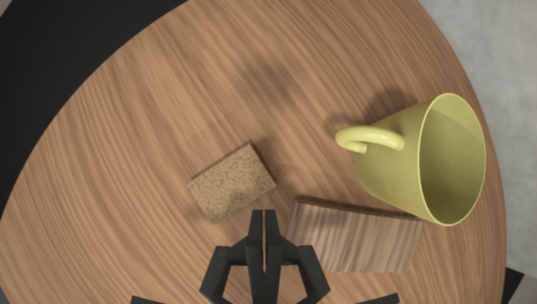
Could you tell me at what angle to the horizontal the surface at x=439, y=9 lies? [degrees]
90 degrees
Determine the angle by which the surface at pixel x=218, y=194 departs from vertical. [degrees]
90 degrees
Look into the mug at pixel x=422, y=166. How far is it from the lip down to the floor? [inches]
3.4 inches
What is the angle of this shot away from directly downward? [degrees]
4 degrees
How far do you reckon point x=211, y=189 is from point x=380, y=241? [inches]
6.5 inches
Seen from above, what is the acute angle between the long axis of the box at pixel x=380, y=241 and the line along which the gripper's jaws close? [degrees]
14 degrees
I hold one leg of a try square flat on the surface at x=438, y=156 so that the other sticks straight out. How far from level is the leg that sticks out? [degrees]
4 degrees
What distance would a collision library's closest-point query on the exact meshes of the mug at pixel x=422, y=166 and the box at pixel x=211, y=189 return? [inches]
2.3 inches
